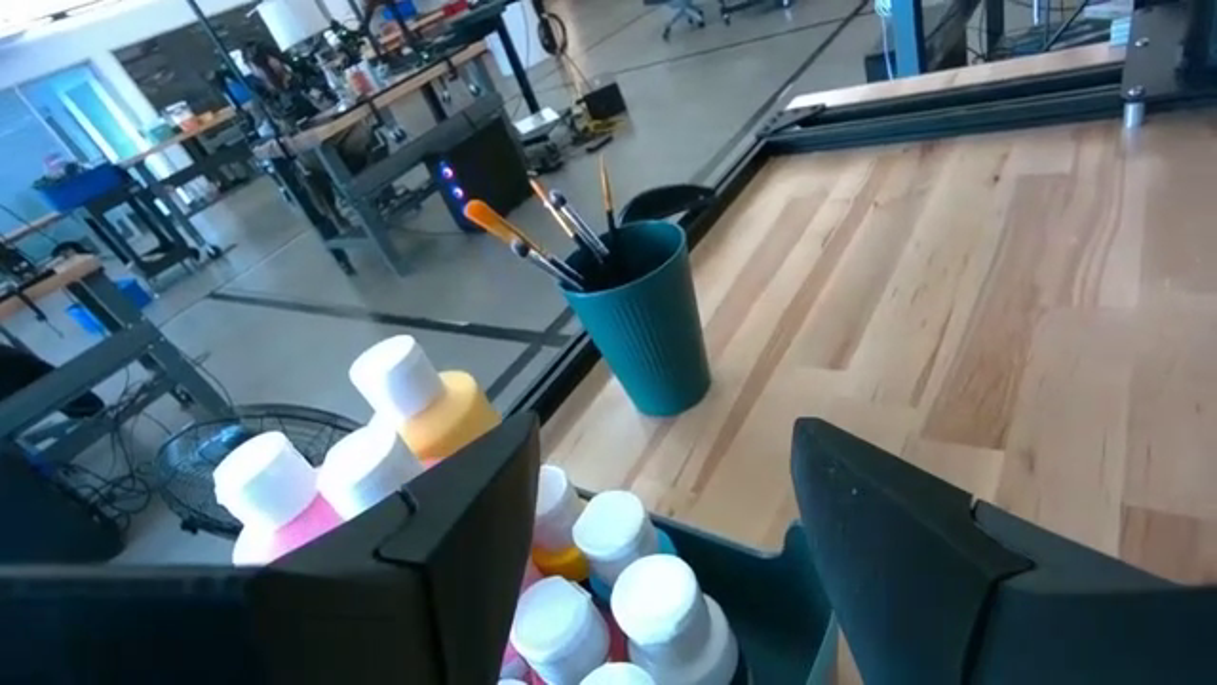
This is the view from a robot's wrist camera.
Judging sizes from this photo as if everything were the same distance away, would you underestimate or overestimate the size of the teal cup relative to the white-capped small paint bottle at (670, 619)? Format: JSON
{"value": "underestimate"}

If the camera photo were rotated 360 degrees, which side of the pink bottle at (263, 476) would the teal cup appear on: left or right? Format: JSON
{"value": "right"}

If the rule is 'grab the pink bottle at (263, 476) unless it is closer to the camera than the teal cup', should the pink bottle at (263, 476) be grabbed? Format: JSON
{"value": "no"}

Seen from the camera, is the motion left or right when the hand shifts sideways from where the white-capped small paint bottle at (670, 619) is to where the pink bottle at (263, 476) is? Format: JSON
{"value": "left"}

